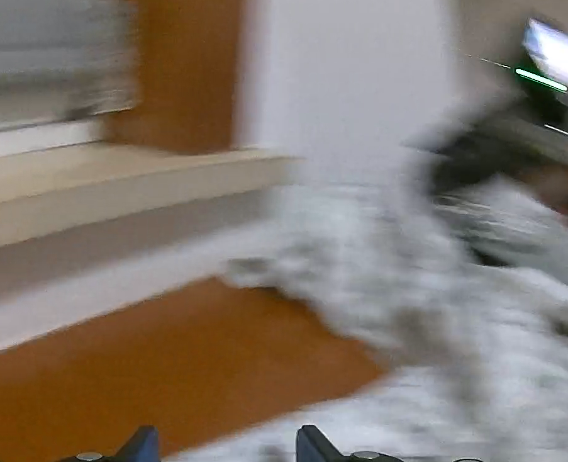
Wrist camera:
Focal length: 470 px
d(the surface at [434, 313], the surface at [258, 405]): 16.6 cm
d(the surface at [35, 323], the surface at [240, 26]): 27.3 cm
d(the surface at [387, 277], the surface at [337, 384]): 13.7 cm
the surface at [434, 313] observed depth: 34.4 cm
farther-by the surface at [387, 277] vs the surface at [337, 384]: 11.4 cm
